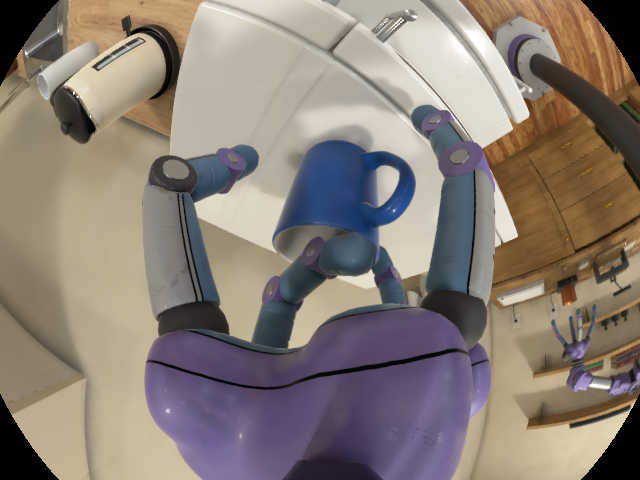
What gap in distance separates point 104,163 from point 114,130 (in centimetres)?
12.1

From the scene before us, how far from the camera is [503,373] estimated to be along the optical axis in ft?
3.311

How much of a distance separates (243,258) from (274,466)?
0.468 metres

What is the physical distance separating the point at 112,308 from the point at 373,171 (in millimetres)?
493

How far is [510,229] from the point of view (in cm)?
22.1

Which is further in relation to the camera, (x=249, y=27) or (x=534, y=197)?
(x=534, y=197)

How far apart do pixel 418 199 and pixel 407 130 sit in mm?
89

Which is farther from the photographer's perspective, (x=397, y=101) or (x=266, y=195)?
(x=266, y=195)

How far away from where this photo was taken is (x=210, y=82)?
0.132m

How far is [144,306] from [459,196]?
47.9 centimetres

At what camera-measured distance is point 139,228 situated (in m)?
0.341

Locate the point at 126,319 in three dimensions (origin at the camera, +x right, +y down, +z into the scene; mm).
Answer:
(-371, 152, 270)

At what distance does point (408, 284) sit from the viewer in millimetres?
775

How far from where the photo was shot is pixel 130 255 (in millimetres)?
314

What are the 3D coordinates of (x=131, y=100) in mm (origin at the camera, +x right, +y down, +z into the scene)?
(-325, -240, 208)

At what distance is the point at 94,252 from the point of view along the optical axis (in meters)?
0.262

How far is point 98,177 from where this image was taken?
29.5cm

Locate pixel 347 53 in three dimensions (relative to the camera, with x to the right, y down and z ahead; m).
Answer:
(0.019, -0.130, 0.108)

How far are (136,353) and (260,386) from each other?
0.439 meters

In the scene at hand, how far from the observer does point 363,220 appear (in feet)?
0.438

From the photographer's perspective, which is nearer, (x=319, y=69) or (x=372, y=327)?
(x=372, y=327)

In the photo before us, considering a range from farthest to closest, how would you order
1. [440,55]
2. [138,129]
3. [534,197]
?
[534,197]
[138,129]
[440,55]

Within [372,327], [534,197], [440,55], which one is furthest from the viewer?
[534,197]
